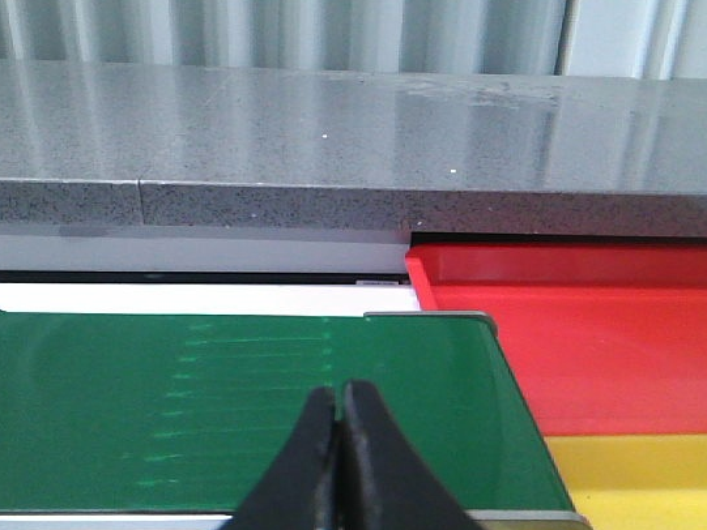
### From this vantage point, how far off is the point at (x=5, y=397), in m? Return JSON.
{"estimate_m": 0.30}

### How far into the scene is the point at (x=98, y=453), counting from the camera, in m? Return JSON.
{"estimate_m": 0.27}

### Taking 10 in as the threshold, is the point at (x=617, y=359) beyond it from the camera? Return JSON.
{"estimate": true}

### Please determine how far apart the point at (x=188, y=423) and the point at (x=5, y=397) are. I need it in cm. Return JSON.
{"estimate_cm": 9}

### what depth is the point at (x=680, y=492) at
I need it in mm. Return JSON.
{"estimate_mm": 353}

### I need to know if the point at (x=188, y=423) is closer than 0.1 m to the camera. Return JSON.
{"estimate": false}

